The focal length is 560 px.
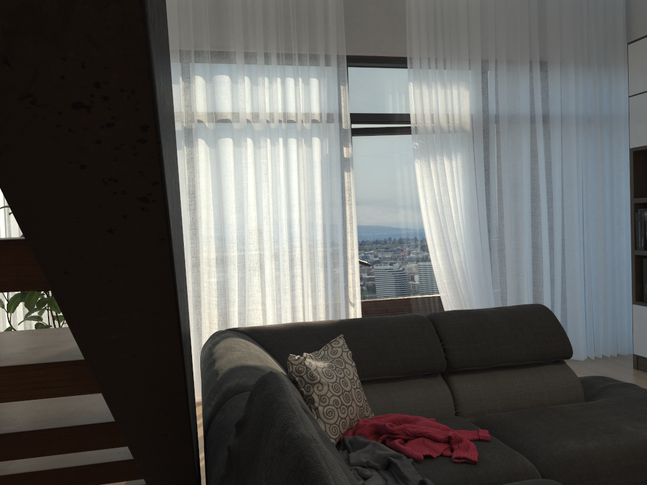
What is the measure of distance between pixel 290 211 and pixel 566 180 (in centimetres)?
227

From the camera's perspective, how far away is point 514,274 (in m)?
4.49

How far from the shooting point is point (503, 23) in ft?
14.2

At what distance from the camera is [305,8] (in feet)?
13.1

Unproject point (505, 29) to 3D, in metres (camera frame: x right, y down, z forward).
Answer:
(1.44, -1.68, 4.42)

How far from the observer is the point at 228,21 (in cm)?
393

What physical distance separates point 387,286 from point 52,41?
446 centimetres

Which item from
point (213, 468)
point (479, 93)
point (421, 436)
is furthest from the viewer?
point (479, 93)

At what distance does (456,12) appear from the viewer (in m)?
4.26

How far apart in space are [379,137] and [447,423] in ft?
9.37

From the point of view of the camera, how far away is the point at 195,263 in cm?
388

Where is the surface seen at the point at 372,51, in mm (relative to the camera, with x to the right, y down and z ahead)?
(375, -1463, 4289)

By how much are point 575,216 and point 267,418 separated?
4.34 meters

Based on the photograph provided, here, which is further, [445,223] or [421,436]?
[445,223]

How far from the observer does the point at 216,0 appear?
4.00 meters

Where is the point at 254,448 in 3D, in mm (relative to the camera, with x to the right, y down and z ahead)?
(-91, 272, 740)

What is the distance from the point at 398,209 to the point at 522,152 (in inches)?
42.3

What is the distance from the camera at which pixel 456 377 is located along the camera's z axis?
2534 mm

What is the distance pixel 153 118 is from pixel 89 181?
7 centimetres

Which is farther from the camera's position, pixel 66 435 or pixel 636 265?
pixel 636 265

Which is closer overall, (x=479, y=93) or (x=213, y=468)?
(x=213, y=468)

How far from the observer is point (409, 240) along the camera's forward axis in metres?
4.65

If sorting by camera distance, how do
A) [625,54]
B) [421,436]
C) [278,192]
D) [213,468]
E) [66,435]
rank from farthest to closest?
[625,54]
[278,192]
[421,436]
[213,468]
[66,435]
